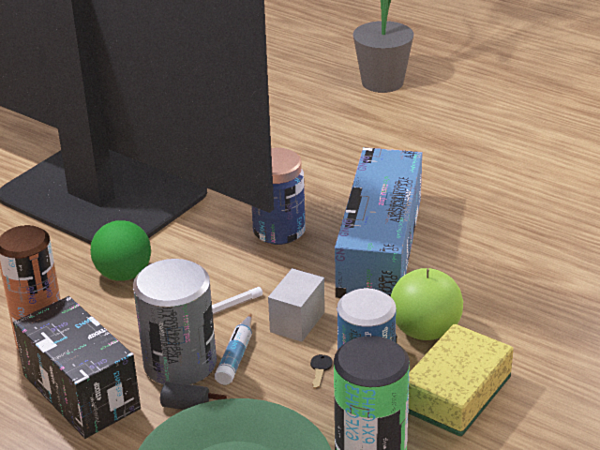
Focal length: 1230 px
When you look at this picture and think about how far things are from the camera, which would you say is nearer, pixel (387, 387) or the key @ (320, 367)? pixel (387, 387)
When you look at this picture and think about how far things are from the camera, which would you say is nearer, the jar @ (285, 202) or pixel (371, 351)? pixel (371, 351)
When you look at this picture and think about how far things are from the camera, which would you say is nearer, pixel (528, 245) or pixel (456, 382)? pixel (456, 382)
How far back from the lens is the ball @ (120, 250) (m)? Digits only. 1.33
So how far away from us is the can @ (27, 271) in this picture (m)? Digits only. 1.20
